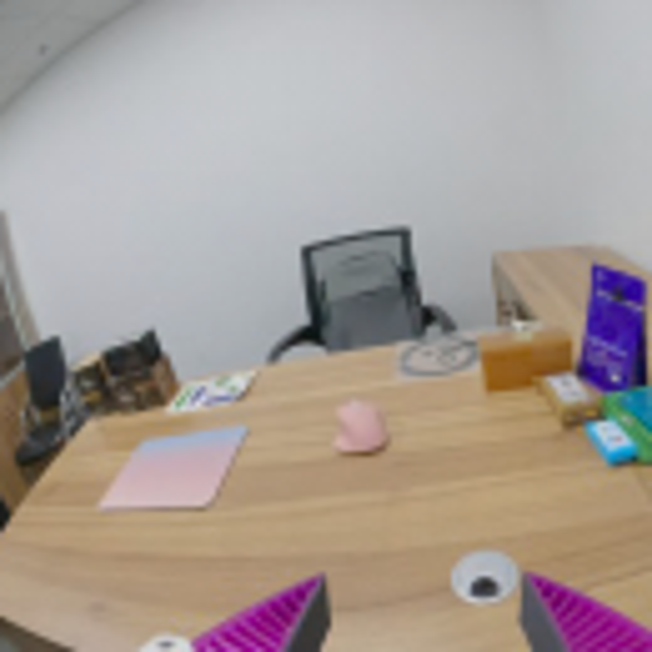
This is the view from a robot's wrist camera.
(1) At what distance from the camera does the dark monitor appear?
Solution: I don't see the dark monitor anywhere in the frame.
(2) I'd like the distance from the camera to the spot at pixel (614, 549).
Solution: Approximately 12.9 in
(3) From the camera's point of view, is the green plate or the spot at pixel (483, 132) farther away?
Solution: I don't see the green plate anywhere in the frame.
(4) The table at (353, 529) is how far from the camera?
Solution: Approximately 18.6 in
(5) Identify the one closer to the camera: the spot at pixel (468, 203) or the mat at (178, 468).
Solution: The mat at (178, 468)
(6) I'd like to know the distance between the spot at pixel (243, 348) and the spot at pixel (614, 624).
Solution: Approximately 89.9 in
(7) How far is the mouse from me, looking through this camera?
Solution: Approximately 24.5 in
